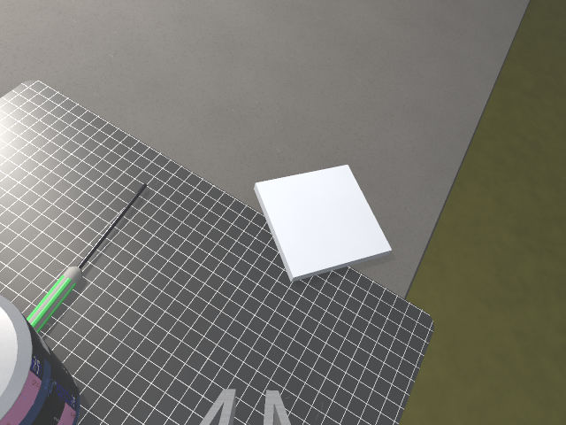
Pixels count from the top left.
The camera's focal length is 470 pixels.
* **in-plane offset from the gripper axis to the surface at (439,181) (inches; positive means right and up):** 6.0, 2.0
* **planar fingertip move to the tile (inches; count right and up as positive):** 1.5, 1.0
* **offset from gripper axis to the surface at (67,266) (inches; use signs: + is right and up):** -5.5, 0.1
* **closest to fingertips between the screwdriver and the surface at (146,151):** screwdriver
